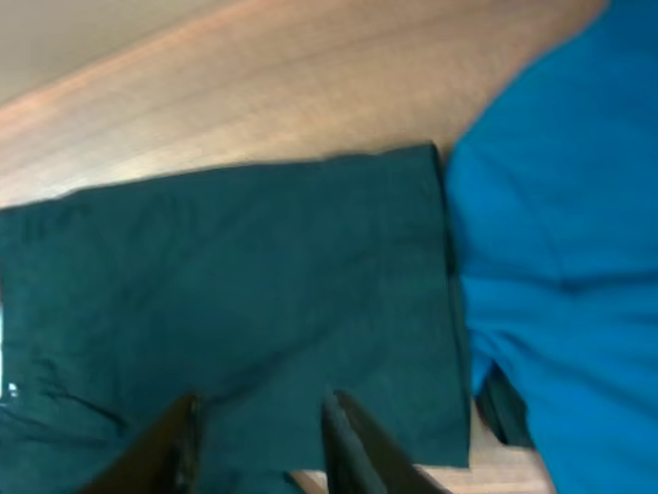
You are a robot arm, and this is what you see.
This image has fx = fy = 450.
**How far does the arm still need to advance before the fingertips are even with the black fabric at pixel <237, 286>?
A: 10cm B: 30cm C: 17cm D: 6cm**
B

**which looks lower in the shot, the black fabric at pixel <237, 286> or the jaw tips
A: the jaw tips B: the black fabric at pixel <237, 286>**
A

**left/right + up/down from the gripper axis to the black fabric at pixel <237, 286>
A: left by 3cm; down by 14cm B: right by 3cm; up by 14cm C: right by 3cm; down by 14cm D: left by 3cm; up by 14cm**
A

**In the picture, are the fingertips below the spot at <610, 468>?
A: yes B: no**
B

